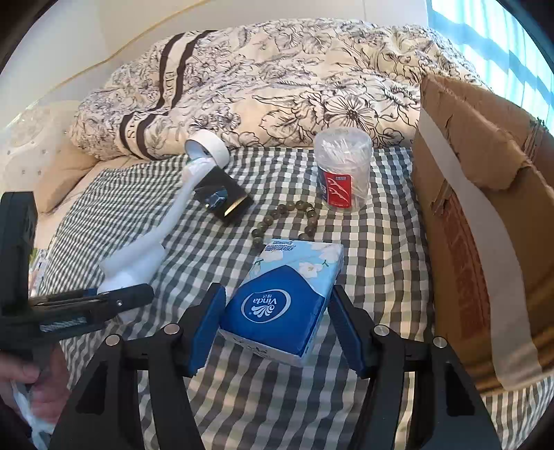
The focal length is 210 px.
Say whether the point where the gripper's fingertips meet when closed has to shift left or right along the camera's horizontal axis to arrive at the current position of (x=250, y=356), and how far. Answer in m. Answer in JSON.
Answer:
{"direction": "left", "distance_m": 0.023}

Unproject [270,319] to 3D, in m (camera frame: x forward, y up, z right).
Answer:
(0.092, -0.040, -0.003)

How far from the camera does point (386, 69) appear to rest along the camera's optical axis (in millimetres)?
321

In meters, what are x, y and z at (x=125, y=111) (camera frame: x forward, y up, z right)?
(0.491, 0.402, -0.504)

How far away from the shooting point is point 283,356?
3.28 inches

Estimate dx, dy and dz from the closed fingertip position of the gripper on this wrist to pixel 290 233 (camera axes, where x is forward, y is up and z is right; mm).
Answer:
(105, 35, 14)

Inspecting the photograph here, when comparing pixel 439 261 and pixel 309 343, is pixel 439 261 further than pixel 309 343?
Yes

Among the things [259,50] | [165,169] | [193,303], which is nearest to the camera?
[193,303]

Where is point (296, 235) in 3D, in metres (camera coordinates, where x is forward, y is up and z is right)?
(0.231, -0.003, 0.021)

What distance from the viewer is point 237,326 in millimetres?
93

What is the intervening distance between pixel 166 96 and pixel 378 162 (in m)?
0.678

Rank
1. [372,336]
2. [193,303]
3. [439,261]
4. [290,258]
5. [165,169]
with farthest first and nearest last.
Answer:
[165,169] → [193,303] → [439,261] → [290,258] → [372,336]

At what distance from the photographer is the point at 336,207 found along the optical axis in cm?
24.5

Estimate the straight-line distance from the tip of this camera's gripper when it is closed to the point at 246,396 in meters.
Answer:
0.095

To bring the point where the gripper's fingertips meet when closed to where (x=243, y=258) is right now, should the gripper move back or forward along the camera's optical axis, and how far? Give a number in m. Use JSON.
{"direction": "forward", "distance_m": 0.093}

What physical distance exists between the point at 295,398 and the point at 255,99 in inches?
17.06

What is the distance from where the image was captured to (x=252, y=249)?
0.748ft

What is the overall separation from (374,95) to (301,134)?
0.150 metres

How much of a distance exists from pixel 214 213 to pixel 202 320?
0.546 ft

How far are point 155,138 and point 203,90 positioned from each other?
0.223m

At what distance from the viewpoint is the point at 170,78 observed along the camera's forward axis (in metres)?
0.516

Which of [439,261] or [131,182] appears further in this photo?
[131,182]

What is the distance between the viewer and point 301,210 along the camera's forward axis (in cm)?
25.5

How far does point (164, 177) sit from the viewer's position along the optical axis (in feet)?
1.254

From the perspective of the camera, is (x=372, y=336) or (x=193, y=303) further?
(x=193, y=303)

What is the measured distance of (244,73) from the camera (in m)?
0.465

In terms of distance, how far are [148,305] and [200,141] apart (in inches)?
9.61
